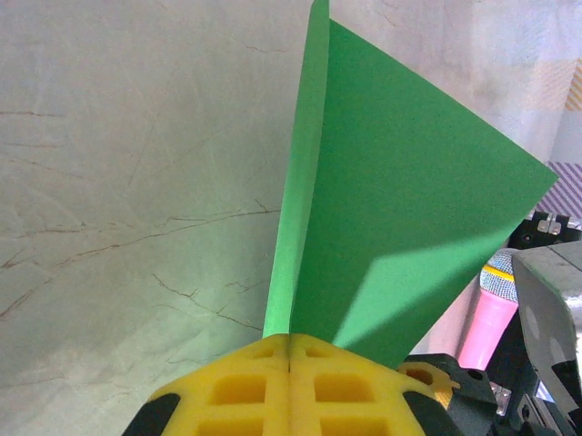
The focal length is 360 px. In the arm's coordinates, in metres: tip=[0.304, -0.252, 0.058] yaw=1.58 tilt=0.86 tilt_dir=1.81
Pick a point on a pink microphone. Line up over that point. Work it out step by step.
Pink microphone: at (496, 309)
Going straight down, the gripper lands at: (199, 304)
Gap right in the image ≈ 0.313 m
Gap up in the image ≈ -0.125 m
Image right, in the arm's axes = (cos(yaw), sin(yaw)) = (cos(1.58), sin(1.58)) = (-0.009, 1.000)
Image up, in the arm's axes = (-sin(yaw), cos(yaw)) = (-1.000, -0.009)
Move = gap right * image right + gap up * image up = 0.313 * (-0.009, 1.000) + (-0.125) * (-1.000, -0.009) = (0.122, 0.314) m
New position = tip + move = (0.304, -0.252) + (0.122, 0.314) = (0.426, 0.062) m
Length of the move = sqrt(0.122^2 + 0.314^2) = 0.337 m
Already lined up (within 0.02 m)? 0.337 >= 0.02, so no
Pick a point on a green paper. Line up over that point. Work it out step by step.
Green paper: at (421, 190)
Going straight down, the gripper lands at: (199, 304)
Gap right in the image ≈ 0.053 m
Gap up in the image ≈ 0.037 m
Image right, in the arm's axes = (cos(yaw), sin(yaw)) = (cos(1.58), sin(1.58)) = (-0.009, 1.000)
Image up, in the arm's axes = (-sin(yaw), cos(yaw)) = (-1.000, -0.009)
Move = gap right * image right + gap up * image up = 0.053 * (-0.009, 1.000) + 0.037 * (-1.000, -0.009) = (-0.037, 0.053) m
New position = tip + move = (0.304, -0.252) + (-0.037, 0.053) = (0.267, -0.199) m
Length of the move = sqrt((-0.037)^2 + 0.053^2) = 0.065 m
Already lined up (within 0.02 m)? 0.065 >= 0.02, so no
